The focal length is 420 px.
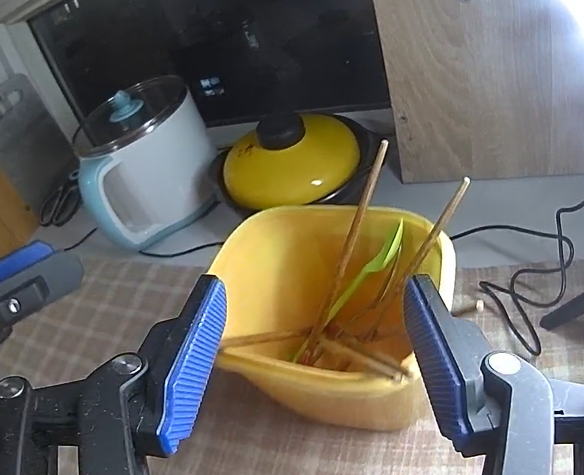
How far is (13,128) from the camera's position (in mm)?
597

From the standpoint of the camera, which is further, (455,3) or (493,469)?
(455,3)

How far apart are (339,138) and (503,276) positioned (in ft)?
0.694

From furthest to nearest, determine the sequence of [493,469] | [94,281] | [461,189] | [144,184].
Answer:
[94,281]
[144,184]
[461,189]
[493,469]

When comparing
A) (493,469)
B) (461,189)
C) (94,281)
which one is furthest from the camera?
(94,281)

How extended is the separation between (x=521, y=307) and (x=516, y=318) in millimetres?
12

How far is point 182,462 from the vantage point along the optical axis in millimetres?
317

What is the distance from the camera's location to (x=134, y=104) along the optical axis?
0.483 metres

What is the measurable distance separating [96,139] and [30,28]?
0.362 meters

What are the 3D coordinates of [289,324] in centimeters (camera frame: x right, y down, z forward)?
(-0.2, 6.9, 32.6)

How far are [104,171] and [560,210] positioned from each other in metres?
0.498

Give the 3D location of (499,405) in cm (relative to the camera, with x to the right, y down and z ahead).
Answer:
(4.1, 3.6, 7.3)

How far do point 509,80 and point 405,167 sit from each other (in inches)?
6.10

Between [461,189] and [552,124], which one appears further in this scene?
[552,124]

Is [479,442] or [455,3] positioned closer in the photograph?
[479,442]

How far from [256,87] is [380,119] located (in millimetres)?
188

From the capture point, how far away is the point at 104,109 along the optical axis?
20.25 inches

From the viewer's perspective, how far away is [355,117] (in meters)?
0.563

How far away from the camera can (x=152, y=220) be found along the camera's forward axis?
0.498 m

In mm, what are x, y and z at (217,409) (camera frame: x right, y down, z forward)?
(-67, 154, 346)

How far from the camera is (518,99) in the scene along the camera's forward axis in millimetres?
361

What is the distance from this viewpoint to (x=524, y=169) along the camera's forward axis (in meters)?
0.411

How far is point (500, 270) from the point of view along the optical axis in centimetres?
35.2
